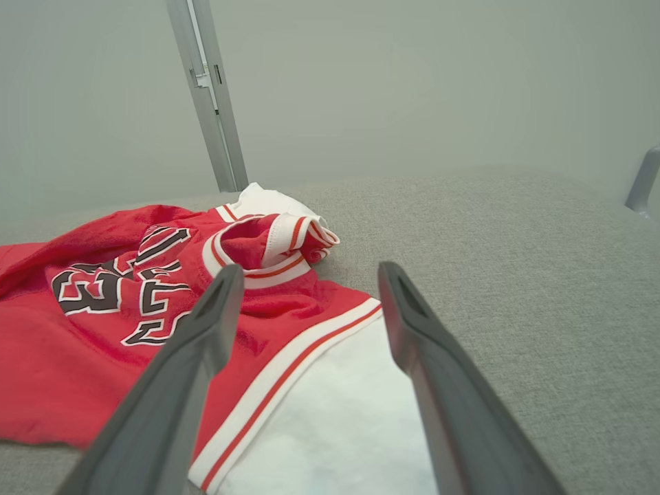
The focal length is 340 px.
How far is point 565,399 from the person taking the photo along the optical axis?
19.6 cm

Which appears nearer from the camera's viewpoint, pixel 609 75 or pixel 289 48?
pixel 289 48

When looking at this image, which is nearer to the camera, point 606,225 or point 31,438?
point 31,438

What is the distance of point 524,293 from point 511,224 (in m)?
0.101

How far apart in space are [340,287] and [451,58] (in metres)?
0.632

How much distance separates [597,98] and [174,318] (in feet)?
3.029

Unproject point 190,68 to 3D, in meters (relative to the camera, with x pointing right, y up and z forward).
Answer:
(-0.277, 0.359, 0.647)

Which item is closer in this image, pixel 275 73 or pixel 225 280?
pixel 225 280

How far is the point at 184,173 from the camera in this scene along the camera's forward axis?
0.761 m

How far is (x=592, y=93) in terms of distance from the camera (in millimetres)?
743

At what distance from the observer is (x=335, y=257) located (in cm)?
30.2

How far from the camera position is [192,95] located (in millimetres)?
673

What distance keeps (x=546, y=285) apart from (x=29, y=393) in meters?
0.370

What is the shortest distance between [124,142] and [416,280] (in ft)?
2.384

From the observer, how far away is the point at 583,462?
0.171 metres

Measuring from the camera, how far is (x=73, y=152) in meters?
0.706

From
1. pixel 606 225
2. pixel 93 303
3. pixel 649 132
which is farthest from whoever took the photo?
pixel 649 132

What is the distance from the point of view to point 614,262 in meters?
0.289

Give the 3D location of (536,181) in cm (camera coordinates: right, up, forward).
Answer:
(25.0, 8.1, 43.3)

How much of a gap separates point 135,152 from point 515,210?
742mm

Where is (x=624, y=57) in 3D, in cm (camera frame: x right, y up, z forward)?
(59.3, 38.3, 70.7)

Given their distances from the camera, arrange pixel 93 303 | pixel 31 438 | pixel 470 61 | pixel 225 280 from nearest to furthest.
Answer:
1. pixel 225 280
2. pixel 31 438
3. pixel 93 303
4. pixel 470 61

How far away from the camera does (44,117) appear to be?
2.159 feet
